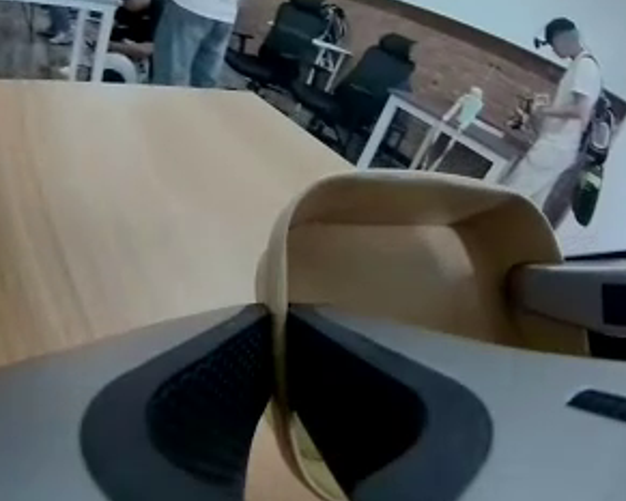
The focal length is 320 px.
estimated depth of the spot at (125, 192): 12 inches
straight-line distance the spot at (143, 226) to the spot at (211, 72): 57 inches
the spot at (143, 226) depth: 11 inches
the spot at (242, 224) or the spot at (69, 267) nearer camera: the spot at (69, 267)
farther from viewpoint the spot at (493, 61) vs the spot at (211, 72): the spot at (493, 61)
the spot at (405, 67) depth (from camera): 77 inches
